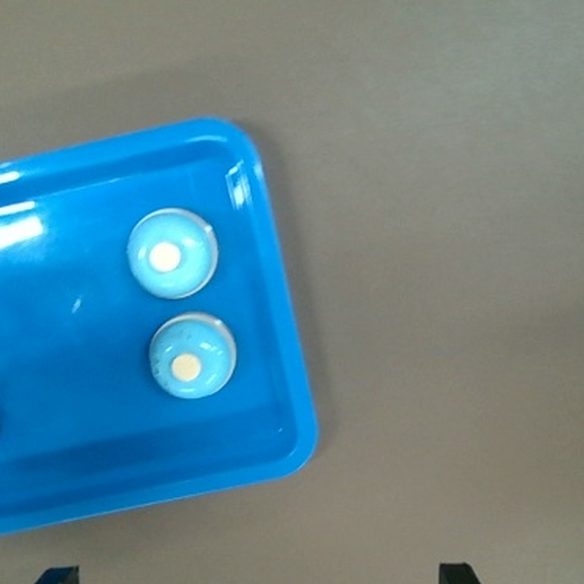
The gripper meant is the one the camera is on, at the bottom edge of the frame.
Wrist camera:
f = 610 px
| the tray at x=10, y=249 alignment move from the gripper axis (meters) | left by 0.20, up by 0.10 |
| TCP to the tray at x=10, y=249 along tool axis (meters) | 0.30 |
